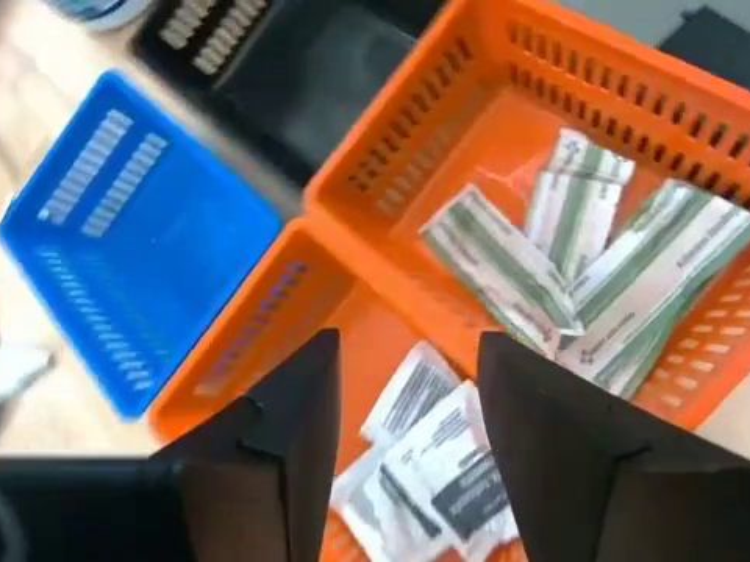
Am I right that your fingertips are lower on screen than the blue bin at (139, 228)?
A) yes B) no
A)

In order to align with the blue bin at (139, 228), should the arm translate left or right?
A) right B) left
B)

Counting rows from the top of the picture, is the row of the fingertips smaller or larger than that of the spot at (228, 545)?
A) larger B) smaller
B)

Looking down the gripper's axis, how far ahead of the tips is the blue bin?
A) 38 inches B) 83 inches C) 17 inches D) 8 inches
D)

